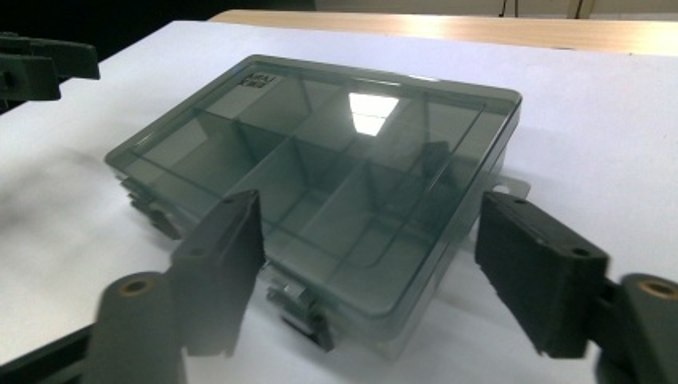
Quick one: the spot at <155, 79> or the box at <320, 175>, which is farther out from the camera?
The spot at <155, 79>.

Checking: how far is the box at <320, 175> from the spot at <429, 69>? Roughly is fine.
17 centimetres.

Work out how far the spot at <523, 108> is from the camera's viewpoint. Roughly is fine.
23 centimetres.

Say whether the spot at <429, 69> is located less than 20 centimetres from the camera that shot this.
No.

